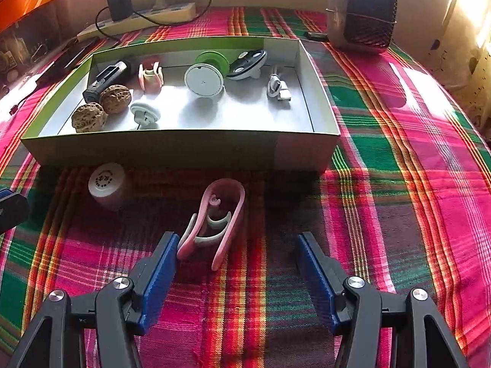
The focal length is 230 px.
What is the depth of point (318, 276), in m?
0.08
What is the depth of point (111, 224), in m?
0.13
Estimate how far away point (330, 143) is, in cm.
12.9
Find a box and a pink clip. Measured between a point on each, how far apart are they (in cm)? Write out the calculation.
Box: at (261, 136), depth ≈ 12.7 cm
Pink clip: at (229, 189), depth ≈ 13.6 cm
Gap across the image ≈ 3.4 cm
Depth gap = 13.6 - 12.7 = 0.9 cm
Distance = √(gap across the image² + depth gap²) = √(3.4² + 0.9²) = 3.5 cm
